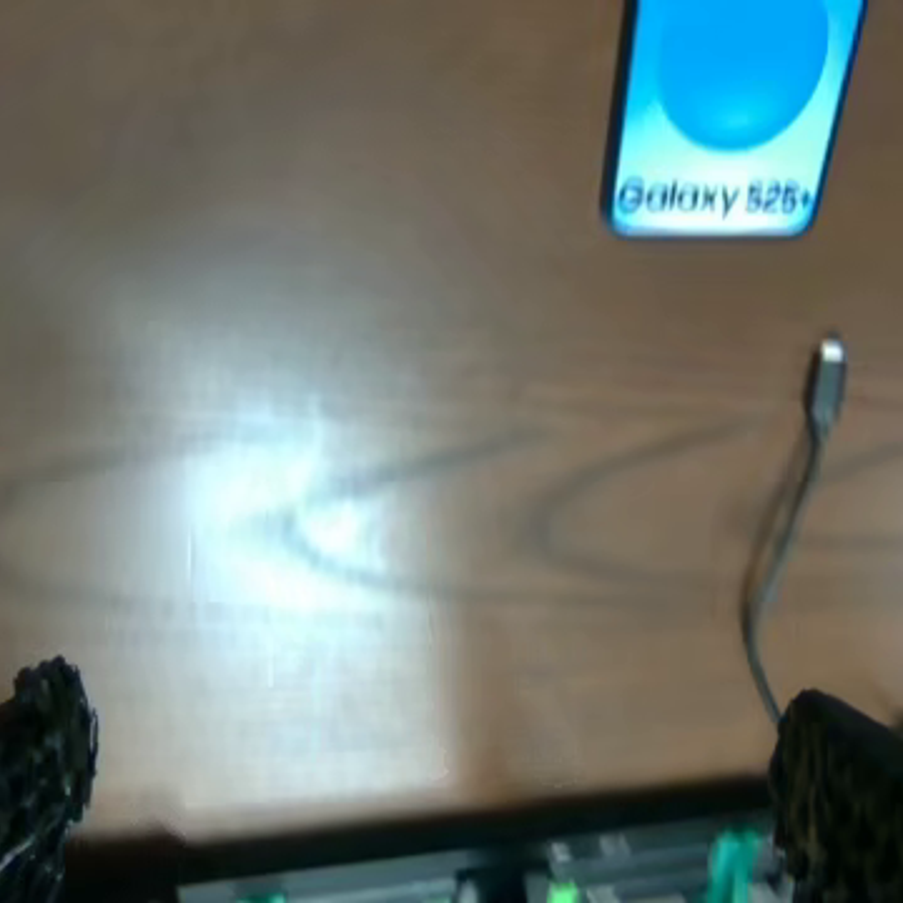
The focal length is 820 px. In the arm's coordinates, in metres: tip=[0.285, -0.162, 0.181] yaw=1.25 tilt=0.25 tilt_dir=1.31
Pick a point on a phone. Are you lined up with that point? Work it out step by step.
Phone: pixel (736, 63)
Where the gripper would land: (284, 309)
Gap right in the image ≈ 0.140 m
Gap up in the image ≈ 0.074 m
Image right, in the arm's axes = (cos(yaw), sin(yaw)) = (cos(1.25), sin(1.25)) = (0.315, 0.949)
Image up, in the arm's axes = (-sin(yaw), cos(yaw)) = (-0.949, 0.315)
Move = gap right · image right + gap up · image up = 0.140 · (0.315, 0.949) + 0.074 · (-0.949, 0.315) = (-0.026, 0.156) m
Target = tip + move = (0.285, -0.162) + (-0.026, 0.156) = (0.259, -0.006) m
Distance to move = √((-0.026)² + 0.156²) = 0.158 m
Lined up (within 0.02 m)? 0.158 ≥ 0.02, so no
